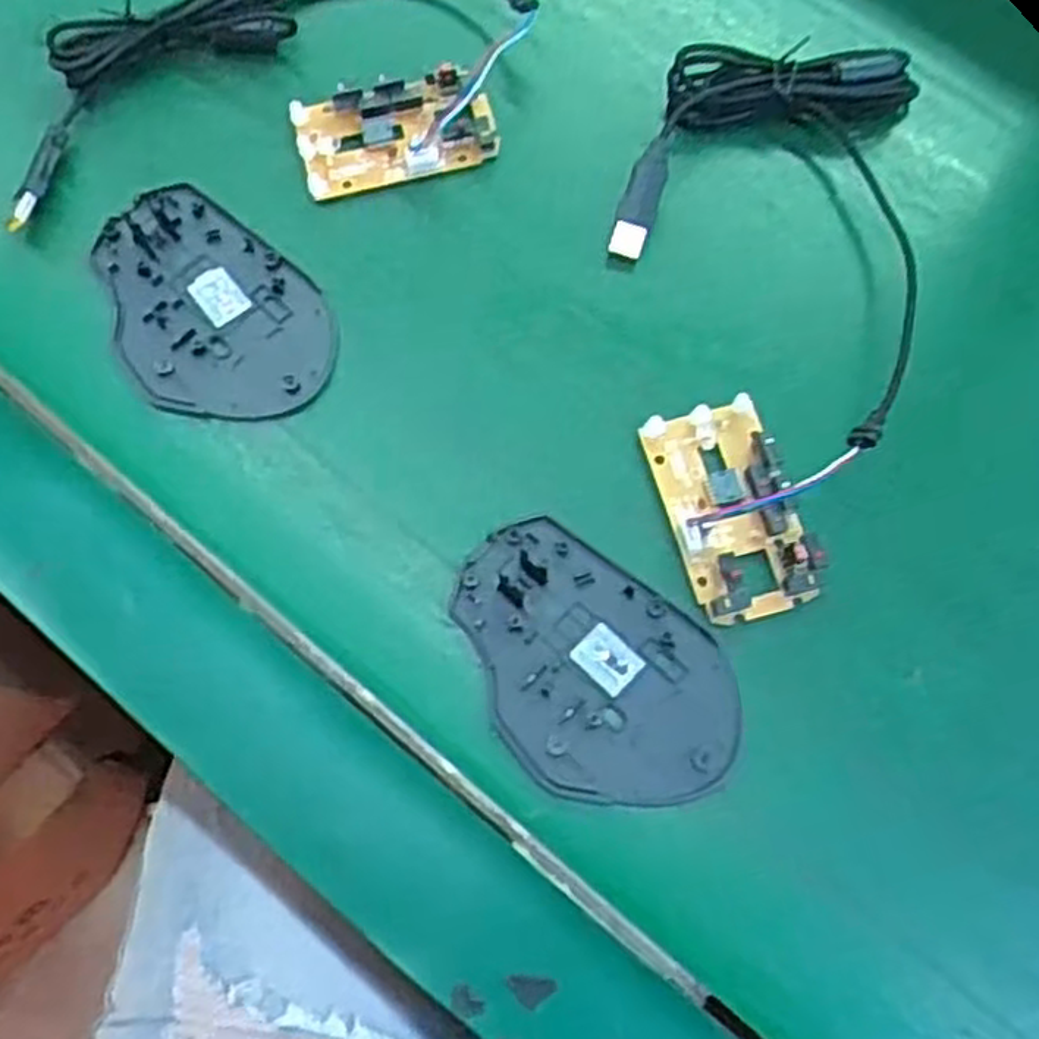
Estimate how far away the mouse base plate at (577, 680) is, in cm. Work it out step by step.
Edge pixels: (454, 586), (724, 777)
True size ≈ 11.2 cm
Size in pixels = √((724 - 454)² + (777 - 586)²) = 331 px
Focal length ≈ 1030 px
Depth = focal length · true size / size in pixels = 1030 · 11.2 / 331 = 34.9 cm
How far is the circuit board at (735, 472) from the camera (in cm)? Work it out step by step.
Edge pixels: (697, 405), (771, 616)
True size ≈ 7.9 cm
Size in pixels = √((771 - 697)² + (616 - 405)²) = 224 px
Depth = focal length · true size / size in pixels = 1030 · 7.9 / 224 = 36.3 cm
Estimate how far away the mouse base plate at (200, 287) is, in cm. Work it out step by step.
Edge pixels: (114, 320), (335, 321)
True size ≈ 8.5 cm
Size in pixels = √((335 - 114)² + (321 - 320)²) = 221 px
Depth = focal length · true size / size in pixels = 1030 · 8.5 / 221 = 39.6 cm
